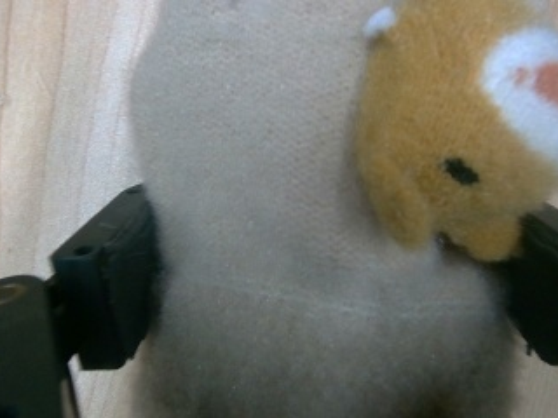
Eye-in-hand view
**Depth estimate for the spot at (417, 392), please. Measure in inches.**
3.3

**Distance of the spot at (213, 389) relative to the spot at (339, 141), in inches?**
2.4

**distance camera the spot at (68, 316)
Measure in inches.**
2.8

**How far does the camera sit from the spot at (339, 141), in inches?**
3.1

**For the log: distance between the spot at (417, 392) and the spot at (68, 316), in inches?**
2.9

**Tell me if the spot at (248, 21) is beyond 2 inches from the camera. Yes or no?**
yes

